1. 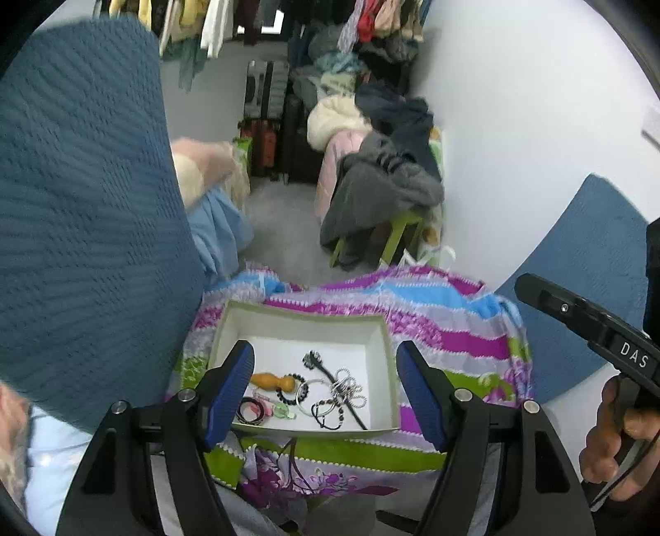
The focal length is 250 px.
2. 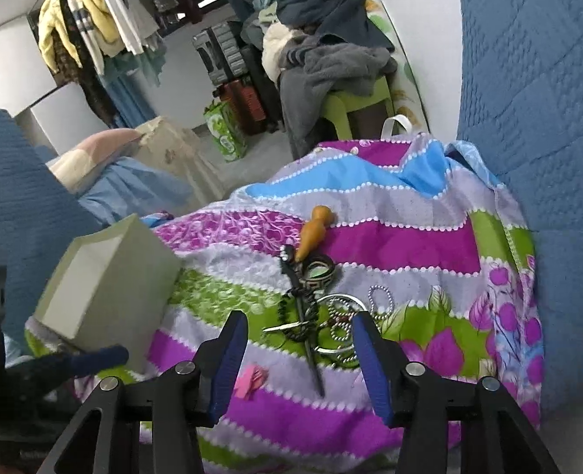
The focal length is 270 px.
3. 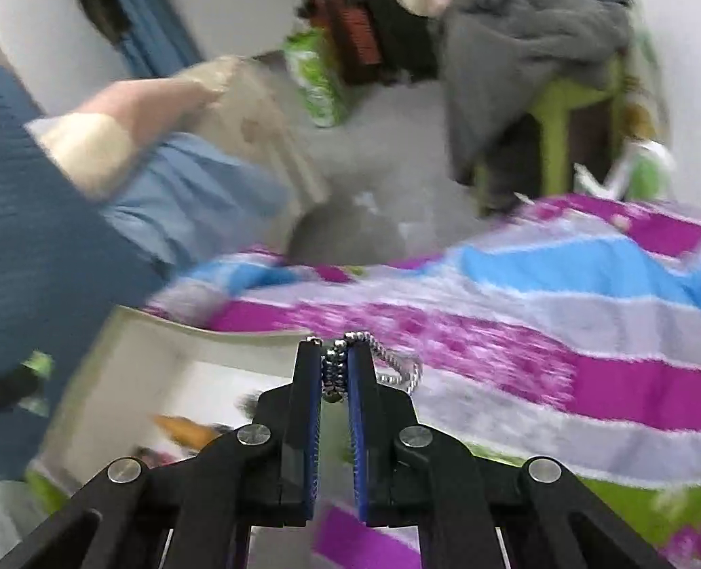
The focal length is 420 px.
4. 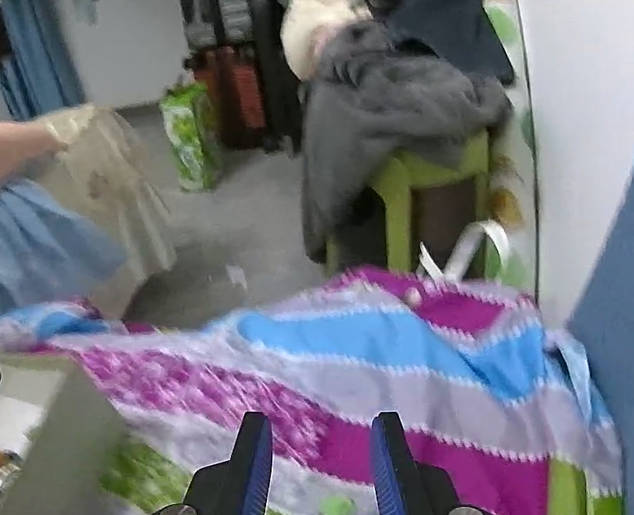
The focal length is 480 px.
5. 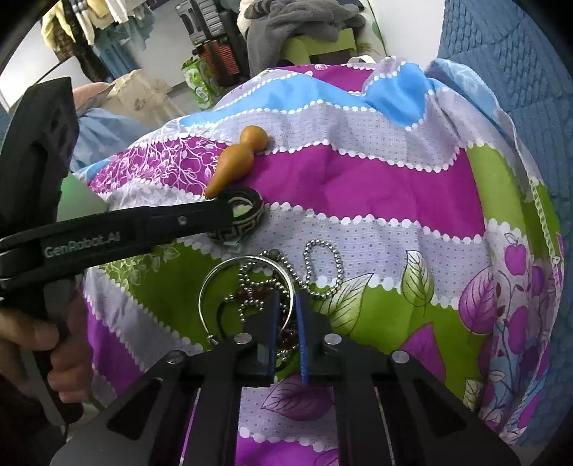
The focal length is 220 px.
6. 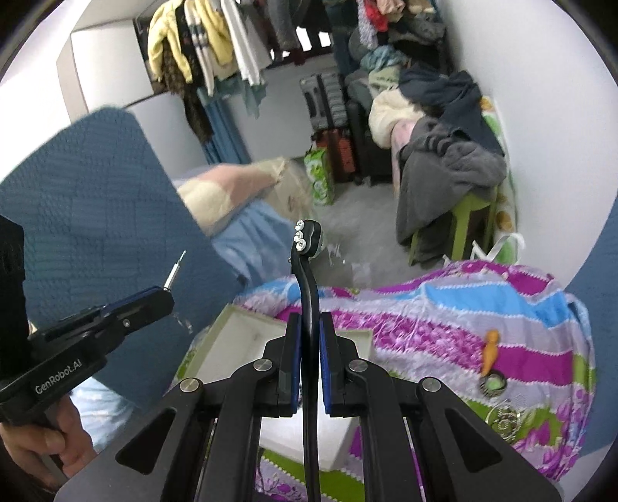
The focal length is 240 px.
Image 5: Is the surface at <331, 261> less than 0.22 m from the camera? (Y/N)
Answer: Y.
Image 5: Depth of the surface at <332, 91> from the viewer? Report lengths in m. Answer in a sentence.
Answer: The surface at <332, 91> appears at a camera distance of 0.190 m.
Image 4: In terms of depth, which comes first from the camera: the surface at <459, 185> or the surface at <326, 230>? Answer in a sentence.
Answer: Looking at the surface at <459, 185> and the surface at <326, 230>, what sits nearer the lens is the surface at <459, 185>.
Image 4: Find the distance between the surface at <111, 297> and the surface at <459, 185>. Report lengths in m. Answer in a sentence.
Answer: Going straight from the surface at <111, 297> to the surface at <459, 185> covers 0.729 m.
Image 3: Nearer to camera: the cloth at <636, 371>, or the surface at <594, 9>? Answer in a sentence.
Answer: Of the cloth at <636, 371> and the surface at <594, 9>, nearest the camera position is the cloth at <636, 371>.
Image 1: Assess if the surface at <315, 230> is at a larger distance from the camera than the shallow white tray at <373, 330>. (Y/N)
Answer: Y.
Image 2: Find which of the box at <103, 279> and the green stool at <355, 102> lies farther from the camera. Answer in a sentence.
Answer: For the box at <103, 279> versus the green stool at <355, 102>, the deeper object is the green stool.
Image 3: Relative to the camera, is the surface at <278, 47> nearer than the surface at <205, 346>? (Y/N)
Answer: N.
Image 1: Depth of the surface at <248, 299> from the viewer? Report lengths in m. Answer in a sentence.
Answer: Along the camera's viewing axis, the surface at <248, 299> is 0.437 m out.
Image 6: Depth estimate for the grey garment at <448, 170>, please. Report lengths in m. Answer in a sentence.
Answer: Measured from the camera, the grey garment at <448, 170> is 0.563 m away.
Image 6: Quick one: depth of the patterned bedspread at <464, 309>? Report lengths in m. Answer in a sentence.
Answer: The depth of the patterned bedspread at <464, 309> is 0.353 m.
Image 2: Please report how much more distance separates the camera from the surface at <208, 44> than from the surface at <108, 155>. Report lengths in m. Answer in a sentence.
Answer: From the viewpoint, the surface at <208, 44> is farther than the surface at <108, 155> by approximately 0.696 m.
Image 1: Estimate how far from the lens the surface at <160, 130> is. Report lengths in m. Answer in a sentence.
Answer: The surface at <160, 130> lies at roughly 0.237 m from the camera.
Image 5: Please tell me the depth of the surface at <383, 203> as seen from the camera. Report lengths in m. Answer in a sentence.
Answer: The range from the camera to the surface at <383, 203> is 0.145 m.
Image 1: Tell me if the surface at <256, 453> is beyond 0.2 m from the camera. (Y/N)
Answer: Y.
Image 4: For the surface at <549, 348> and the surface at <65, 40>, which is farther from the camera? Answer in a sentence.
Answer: In terms of distance to the camera, between the surface at <549, 348> and the surface at <65, 40> the larger belongs to the surface at <65, 40>.
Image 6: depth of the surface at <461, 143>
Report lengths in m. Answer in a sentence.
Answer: Measured from the camera, the surface at <461, 143> is 0.567 m away.
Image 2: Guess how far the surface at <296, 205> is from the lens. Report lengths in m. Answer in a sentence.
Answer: The distance from the camera to the surface at <296, 205> comes out to 0.379 m.
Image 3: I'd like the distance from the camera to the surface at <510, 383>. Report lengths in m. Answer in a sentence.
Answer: The distance from the camera to the surface at <510, 383> comes out to 0.327 m.
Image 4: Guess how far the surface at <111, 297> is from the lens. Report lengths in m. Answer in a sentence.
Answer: The surface at <111, 297> lies at roughly 0.949 m from the camera.
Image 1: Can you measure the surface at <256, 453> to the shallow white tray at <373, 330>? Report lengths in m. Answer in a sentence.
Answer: The straight-line distance between the surface at <256, 453> and the shallow white tray at <373, 330> is 0.269 m.
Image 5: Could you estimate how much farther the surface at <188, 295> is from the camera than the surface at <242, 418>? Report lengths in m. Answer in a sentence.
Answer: With the surface at <242, 418> set to zero depth, the surface at <188, 295> sits at 0.046 m.
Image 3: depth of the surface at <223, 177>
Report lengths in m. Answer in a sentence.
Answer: The surface at <223, 177> lies at roughly 0.656 m from the camera.
